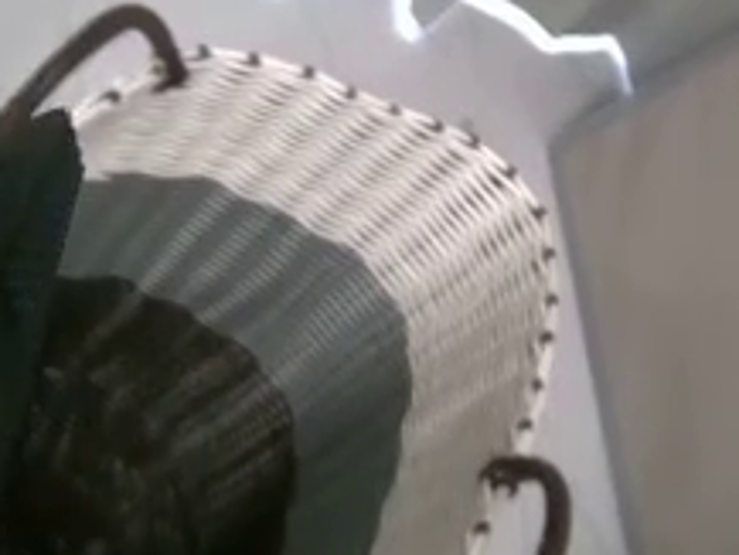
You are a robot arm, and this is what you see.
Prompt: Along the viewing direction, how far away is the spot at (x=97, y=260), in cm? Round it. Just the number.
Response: 83

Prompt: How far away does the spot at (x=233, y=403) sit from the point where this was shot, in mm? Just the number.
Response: 936

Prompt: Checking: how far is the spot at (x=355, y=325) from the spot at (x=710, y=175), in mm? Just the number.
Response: 599

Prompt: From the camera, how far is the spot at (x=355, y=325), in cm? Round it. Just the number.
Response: 85

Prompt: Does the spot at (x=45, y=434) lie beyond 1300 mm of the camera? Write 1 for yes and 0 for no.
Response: 0

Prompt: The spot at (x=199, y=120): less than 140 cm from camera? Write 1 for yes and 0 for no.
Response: 1

